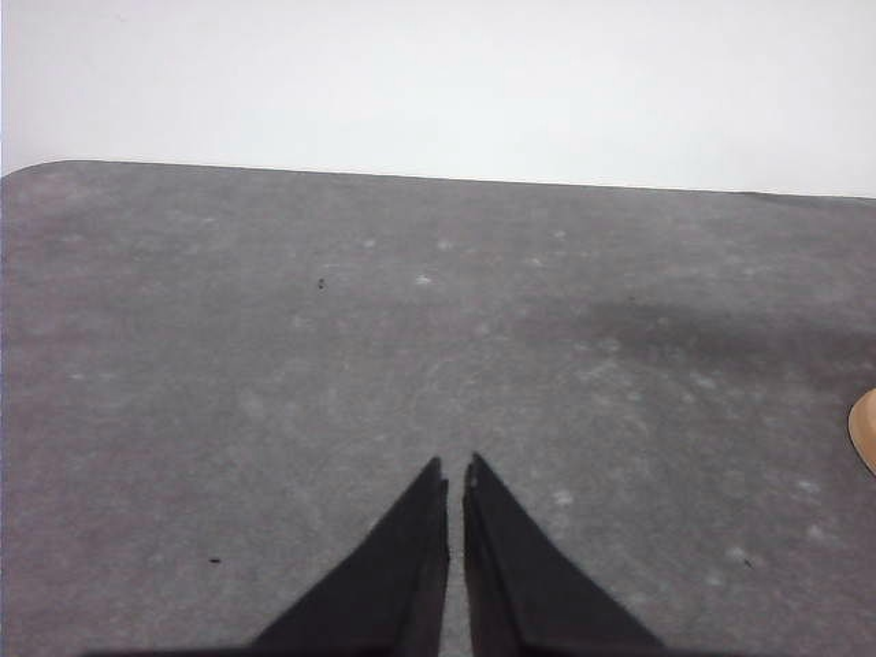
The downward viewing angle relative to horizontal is 30°.
